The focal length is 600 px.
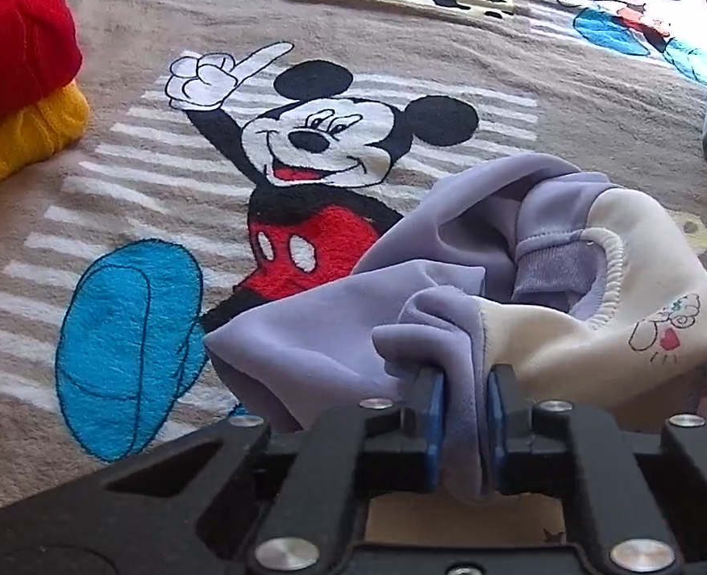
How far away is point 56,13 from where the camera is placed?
314 millimetres

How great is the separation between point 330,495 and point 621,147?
413mm

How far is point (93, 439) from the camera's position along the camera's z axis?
0.243 metres

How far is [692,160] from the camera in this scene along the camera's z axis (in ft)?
1.348

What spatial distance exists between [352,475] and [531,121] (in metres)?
0.394

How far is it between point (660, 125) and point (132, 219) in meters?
0.407

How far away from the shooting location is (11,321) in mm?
279

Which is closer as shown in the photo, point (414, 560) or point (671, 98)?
point (414, 560)

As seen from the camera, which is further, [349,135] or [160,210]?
[349,135]

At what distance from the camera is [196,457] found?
88 mm

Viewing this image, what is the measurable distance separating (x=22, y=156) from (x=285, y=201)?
184 mm

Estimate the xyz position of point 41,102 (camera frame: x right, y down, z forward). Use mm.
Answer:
(-210, -114, 344)

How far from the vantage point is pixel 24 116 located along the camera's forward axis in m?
0.340

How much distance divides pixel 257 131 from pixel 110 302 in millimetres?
160

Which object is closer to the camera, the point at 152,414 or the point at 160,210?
the point at 152,414

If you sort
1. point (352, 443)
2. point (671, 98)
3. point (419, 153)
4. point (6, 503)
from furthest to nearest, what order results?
point (671, 98), point (419, 153), point (6, 503), point (352, 443)

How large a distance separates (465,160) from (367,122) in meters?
0.074

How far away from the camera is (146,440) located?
0.245m

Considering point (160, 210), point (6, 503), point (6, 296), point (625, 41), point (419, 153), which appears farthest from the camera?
point (625, 41)

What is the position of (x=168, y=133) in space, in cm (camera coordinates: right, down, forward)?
(-13.0, -10.2, 39.2)

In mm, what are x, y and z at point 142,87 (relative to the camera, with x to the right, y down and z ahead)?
(-168, -148, 428)

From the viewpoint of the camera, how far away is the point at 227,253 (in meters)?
0.319

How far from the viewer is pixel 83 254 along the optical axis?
0.313 metres
